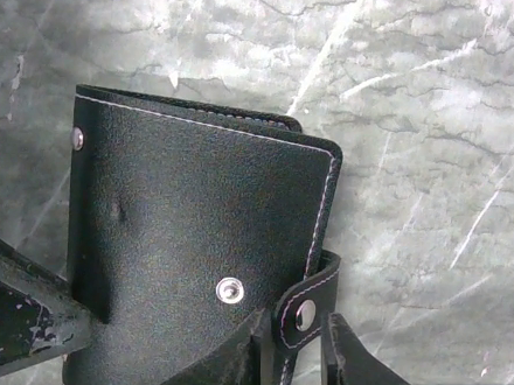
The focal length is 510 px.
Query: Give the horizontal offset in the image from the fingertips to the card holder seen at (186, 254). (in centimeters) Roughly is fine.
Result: 3 centimeters to the left
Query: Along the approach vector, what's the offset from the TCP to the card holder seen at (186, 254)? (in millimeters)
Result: about 21 millimeters
